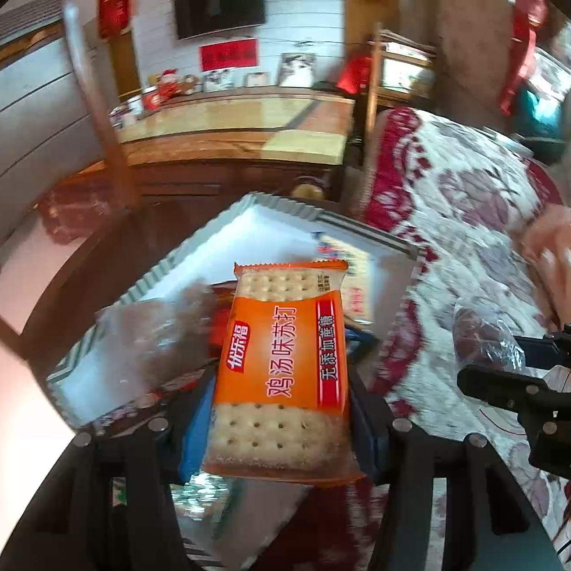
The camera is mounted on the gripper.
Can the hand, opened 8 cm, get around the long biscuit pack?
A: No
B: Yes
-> B: Yes
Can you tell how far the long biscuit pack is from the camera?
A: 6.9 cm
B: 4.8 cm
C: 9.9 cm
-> C: 9.9 cm
